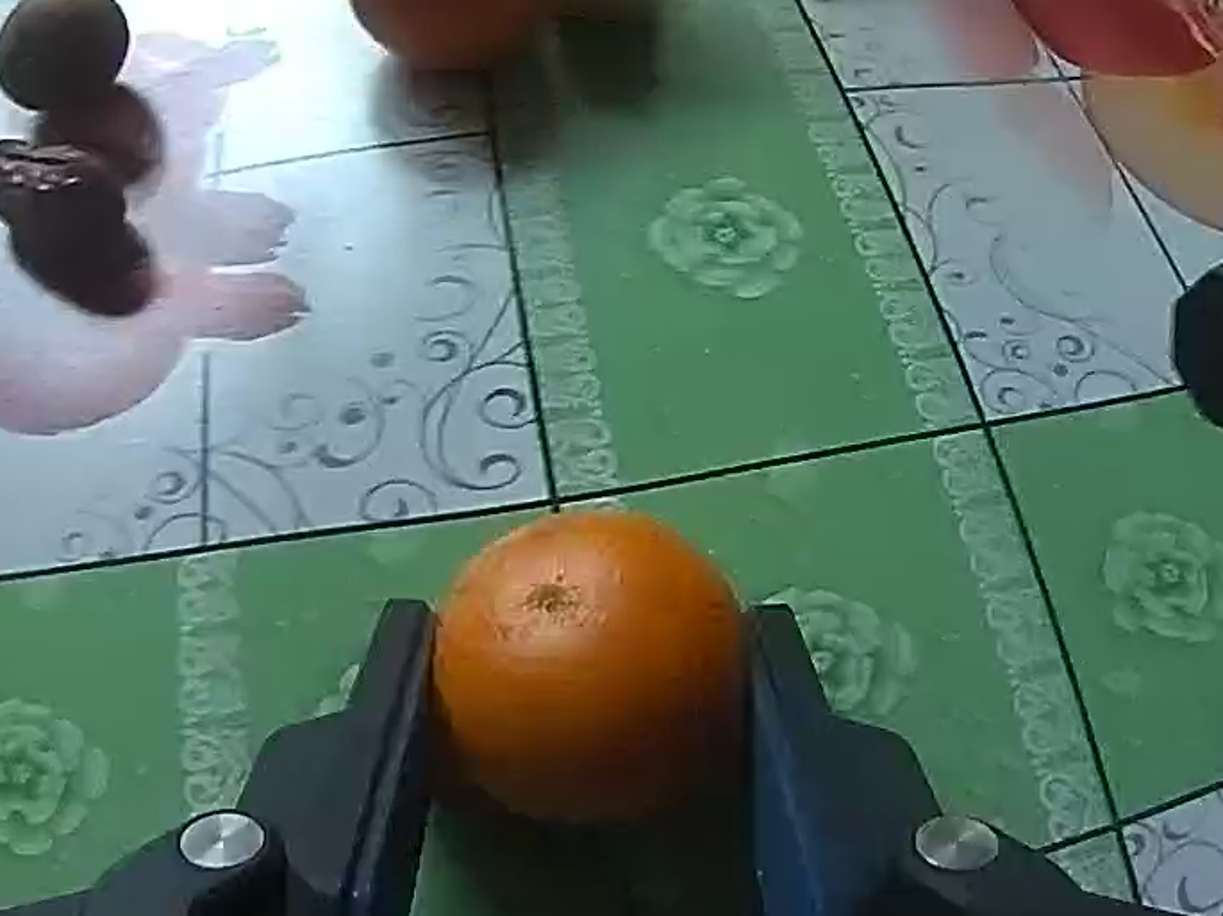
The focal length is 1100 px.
Operator: Can I get the width of the orange in millimeters?
Robot: 32
Operator: Of the two, the orange and the date, which one is farther back?
Robot: date
Operator: From where this photo was taken, how far away is the brown fruit in millimeters?
Robot: 171
Operator: depth from camera for the green fruit-print cloth
I need it in millimeters.
Robot: 156
Operator: How far apart, point to point, are the green fruit-print cloth at (686, 356) and the brown fruit at (63, 41) in millimeters?
Robot: 120
